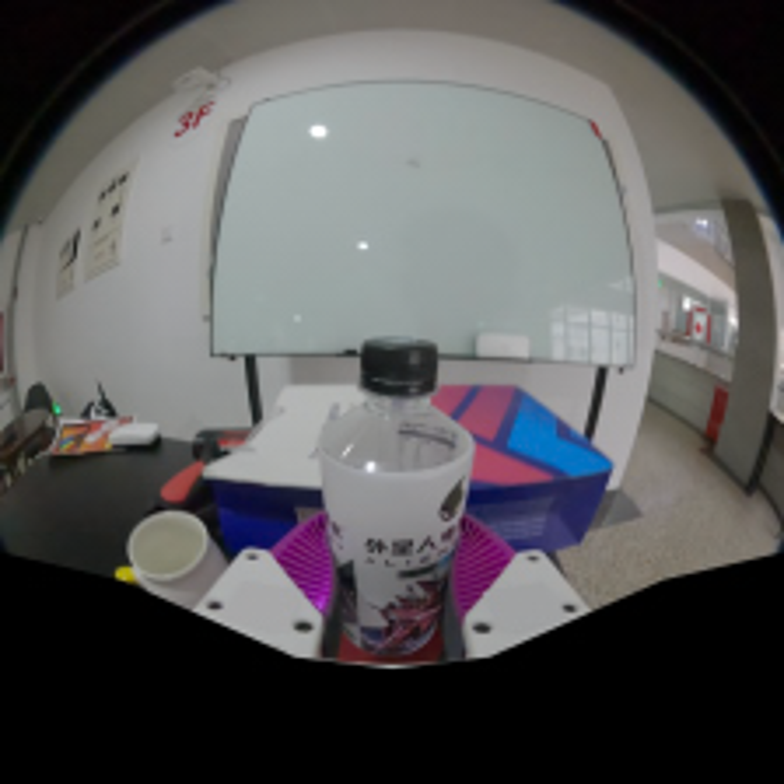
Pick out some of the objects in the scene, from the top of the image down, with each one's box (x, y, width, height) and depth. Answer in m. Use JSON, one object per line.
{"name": "whiteboard", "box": [214, 84, 420, 280], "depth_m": 0.645}
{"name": "whiteboard eraser", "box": [476, 332, 52, 28], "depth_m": 0.666}
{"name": "red and black tool", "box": [158, 427, 94, 101], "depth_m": 0.286}
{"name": "white paper cup", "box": [126, 511, 102, 98], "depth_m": 0.190}

